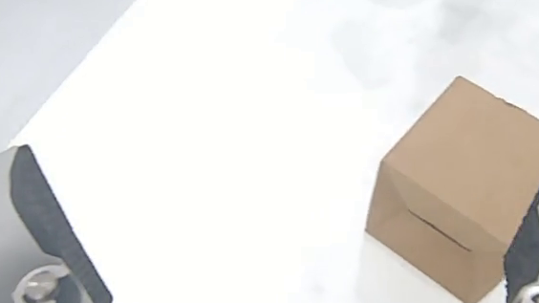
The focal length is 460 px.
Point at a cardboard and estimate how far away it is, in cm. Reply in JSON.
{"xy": [457, 187], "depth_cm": 22.4}
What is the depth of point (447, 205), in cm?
22.0
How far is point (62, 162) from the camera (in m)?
0.333
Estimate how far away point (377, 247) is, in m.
0.295
